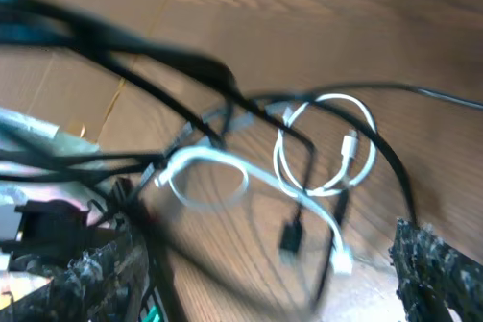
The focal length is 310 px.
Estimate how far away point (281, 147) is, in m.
0.33
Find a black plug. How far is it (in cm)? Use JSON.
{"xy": [290, 241], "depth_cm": 28.4}
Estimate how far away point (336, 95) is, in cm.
30.0
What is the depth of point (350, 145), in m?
0.27
